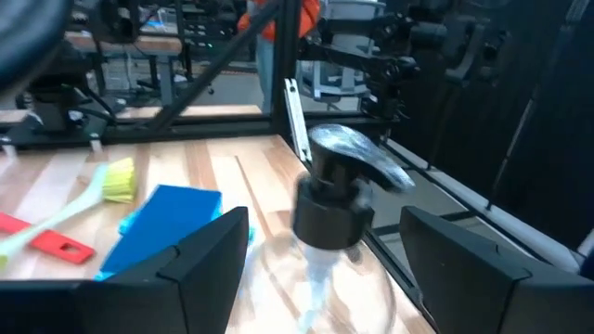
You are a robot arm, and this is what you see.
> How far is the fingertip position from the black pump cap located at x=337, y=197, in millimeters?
11 millimeters.
